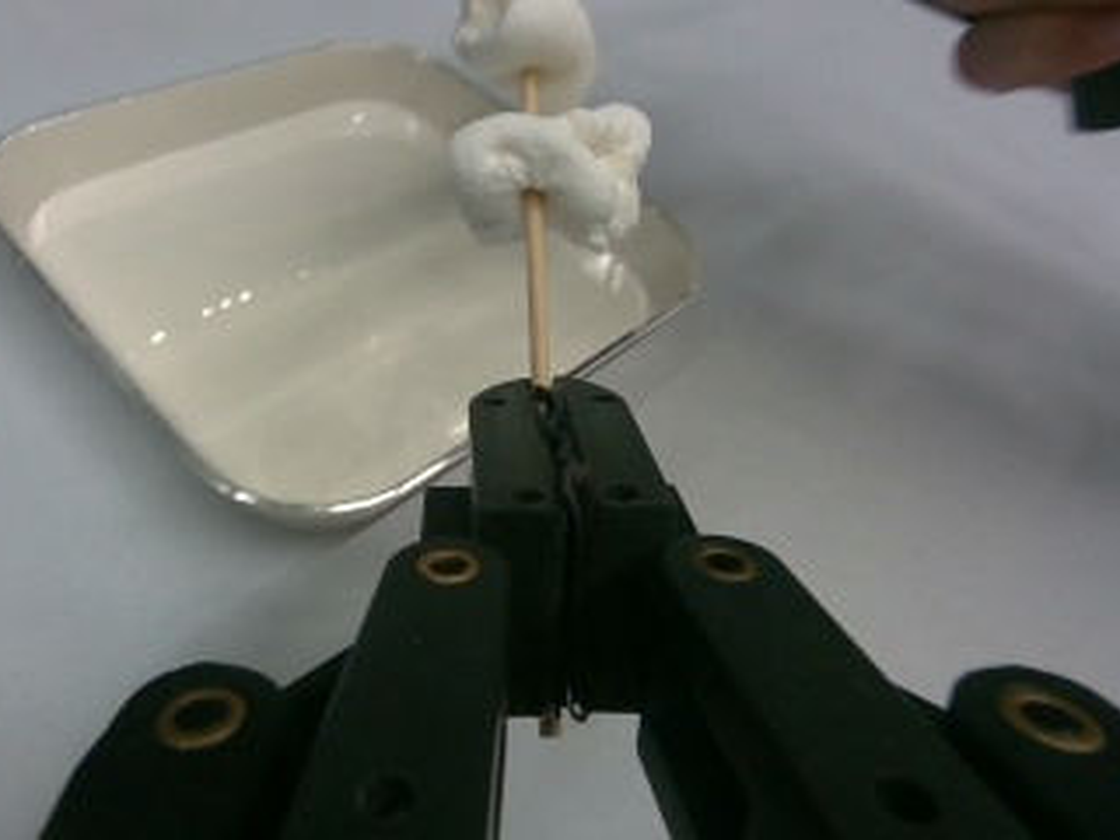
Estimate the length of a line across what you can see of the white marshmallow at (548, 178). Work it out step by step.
True size ≈ 3.8 cm
Endpoints: (453, 178), (635, 178)
Size in the image = 635 - 453 = 182 px
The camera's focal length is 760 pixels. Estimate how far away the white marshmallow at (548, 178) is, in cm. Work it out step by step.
Depth = focal length * true size / size in the image = 760 * 3.8 / 182 = 15.9 cm
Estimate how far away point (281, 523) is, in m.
0.151
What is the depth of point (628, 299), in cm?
22.1
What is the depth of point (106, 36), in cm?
27.2
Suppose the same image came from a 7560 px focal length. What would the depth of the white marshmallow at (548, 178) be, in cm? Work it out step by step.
Depth = focal length * true size / size in the image = 7560 * 3.8 / 182 = 157.8 cm
